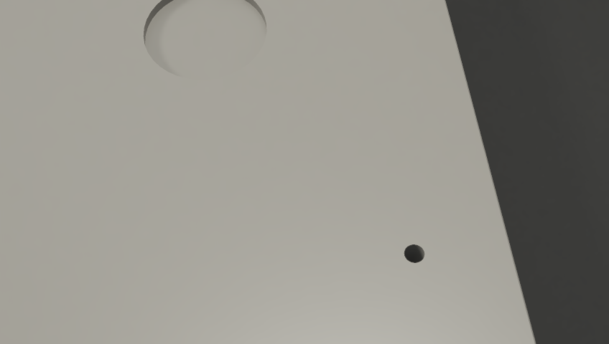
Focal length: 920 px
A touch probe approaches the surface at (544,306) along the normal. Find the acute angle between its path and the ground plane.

90 deg

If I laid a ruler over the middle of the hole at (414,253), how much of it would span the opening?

6 mm

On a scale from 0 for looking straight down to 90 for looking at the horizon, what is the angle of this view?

31 deg

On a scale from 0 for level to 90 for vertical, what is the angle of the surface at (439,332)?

0 deg

